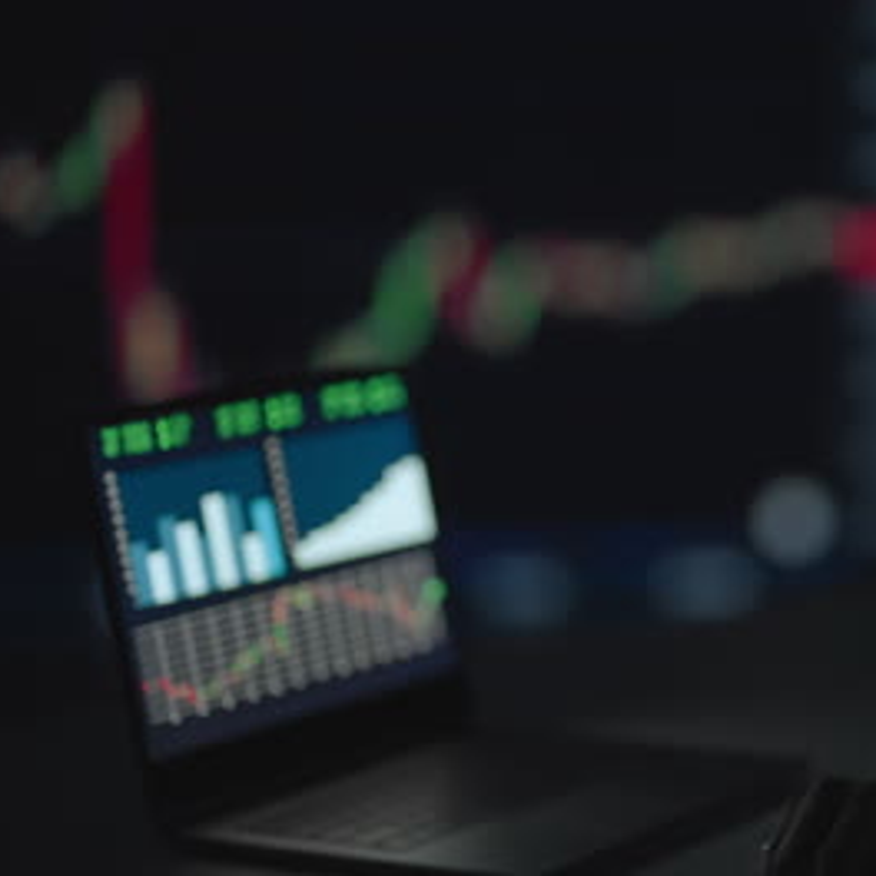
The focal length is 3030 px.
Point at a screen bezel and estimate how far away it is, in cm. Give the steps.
Location: (310, 731)
Opposite edges: (257, 379), (287, 784)
Size in the image = sqrt((287 - 257)**2 + (784 - 379)**2) = 406 px
Actual size ~ 22.7 cm
Distance = focal length * actual size / size in the image = 3030 * 22.7 / 406 = 169.4 cm
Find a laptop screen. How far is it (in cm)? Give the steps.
Location: (270, 555)
Opposite edges: (154, 758), (383, 373)
Size in the image = sqrt((383 - 154)**2 + (758 - 373)**2) = 448 px
Actual size ~ 25.5 cm
Distance = focal length * actual size / size in the image = 3030 * 25.5 / 448 = 172.5 cm
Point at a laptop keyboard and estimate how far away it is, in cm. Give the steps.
Location: (389, 807)
Opposite edges: (240, 827), (535, 791)
Size in the image = sqrt((535 - 240)**2 + (827 - 791)**2) = 297 px
Actual size ~ 15.9 cm
Distance = focal length * actual size / size in the image = 3030 * 15.9 / 297 = 162.2 cm
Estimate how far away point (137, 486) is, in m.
1.66
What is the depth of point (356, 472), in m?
1.78
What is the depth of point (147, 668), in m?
1.63
